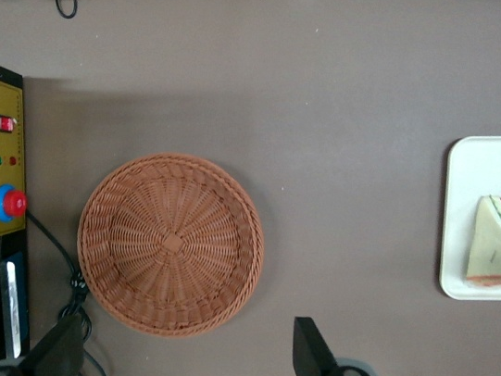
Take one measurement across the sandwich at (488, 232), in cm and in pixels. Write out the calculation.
True span ≈ 14.5 cm
Edges: (488, 195), (488, 285)
Apparent span = 285 − 195 = 90 px
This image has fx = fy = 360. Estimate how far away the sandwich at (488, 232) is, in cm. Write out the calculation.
Depth = focal length × true span / apparent span = 360 × 14.5 / 90 = 58.0 cm
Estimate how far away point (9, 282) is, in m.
0.531
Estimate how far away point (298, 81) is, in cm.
57.3
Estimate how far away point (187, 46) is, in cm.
57.6
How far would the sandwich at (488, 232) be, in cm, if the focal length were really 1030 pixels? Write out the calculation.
Depth = focal length × true span / apparent span = 1030 × 14.5 / 90 = 165.9 cm
